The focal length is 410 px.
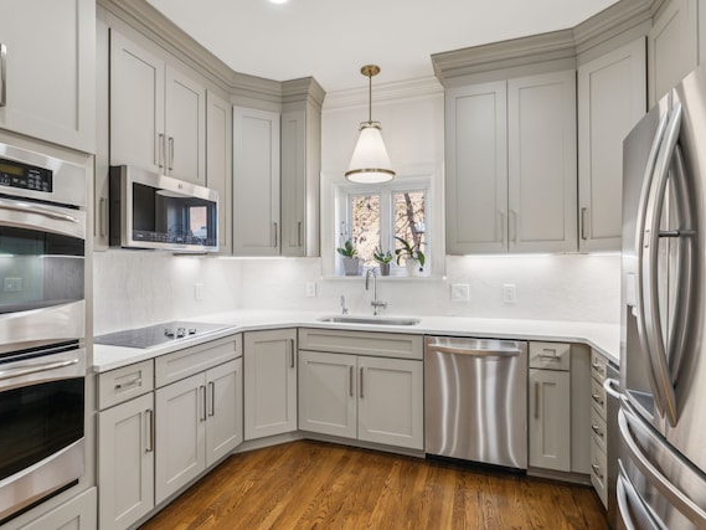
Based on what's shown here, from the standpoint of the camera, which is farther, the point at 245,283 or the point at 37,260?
the point at 245,283

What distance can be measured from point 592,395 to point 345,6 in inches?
99.7

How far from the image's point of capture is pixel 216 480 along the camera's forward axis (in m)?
2.43

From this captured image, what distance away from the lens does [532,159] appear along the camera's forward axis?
105 inches

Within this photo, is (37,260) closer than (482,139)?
Yes

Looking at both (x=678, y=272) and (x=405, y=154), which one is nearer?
(x=678, y=272)

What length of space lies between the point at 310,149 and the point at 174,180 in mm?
1245

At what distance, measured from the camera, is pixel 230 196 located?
3008 millimetres

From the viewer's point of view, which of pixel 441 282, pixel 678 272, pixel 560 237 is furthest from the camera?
pixel 441 282

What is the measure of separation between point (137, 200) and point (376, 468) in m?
2.12

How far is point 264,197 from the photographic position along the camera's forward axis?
10.4ft

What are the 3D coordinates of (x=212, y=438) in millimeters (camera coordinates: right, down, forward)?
(-838, 1035, 2432)

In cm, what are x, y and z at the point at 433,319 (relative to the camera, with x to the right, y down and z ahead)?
(59, 40, 303)

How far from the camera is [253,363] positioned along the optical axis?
9.08 ft

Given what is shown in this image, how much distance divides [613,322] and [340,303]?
195cm

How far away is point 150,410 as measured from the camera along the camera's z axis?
1959mm

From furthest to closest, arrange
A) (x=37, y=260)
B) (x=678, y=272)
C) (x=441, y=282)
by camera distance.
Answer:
(x=441, y=282) > (x=37, y=260) > (x=678, y=272)

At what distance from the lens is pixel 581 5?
2293 millimetres

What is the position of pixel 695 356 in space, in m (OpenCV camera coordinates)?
(0.74, 0.20, 0.91)

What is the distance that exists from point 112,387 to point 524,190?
2.56 metres

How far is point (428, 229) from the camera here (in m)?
3.31

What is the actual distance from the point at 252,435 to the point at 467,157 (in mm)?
2383

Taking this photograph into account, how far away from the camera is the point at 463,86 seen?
112 inches
